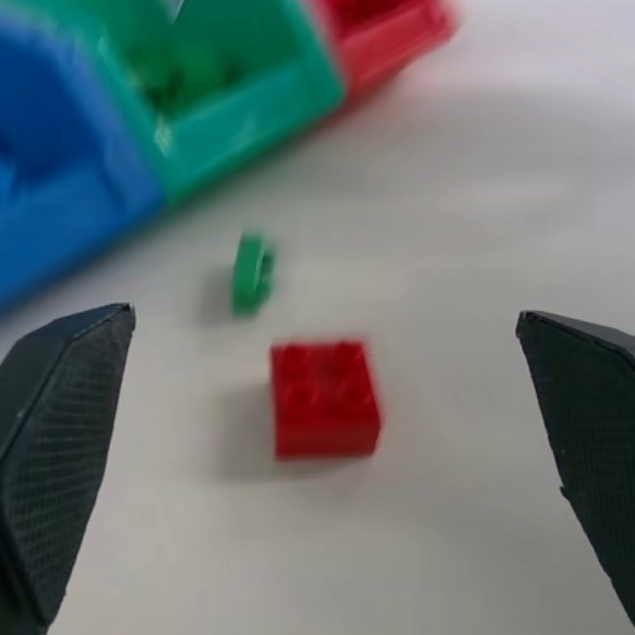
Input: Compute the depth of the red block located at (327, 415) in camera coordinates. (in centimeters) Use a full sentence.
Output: From the viewpoint of this photo, the red block located at (327, 415) is 16.5 cm away.
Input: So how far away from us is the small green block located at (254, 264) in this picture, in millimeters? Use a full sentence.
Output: The small green block located at (254, 264) sits 217 mm from the camera.
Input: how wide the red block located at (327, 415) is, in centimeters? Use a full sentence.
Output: In reality, the red block located at (327, 415) is 3.0 cm wide.
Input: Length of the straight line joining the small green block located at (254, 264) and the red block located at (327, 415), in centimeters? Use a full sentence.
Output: Measured point to point, the small green block located at (254, 264) and the red block located at (327, 415) are 7.3 cm apart.
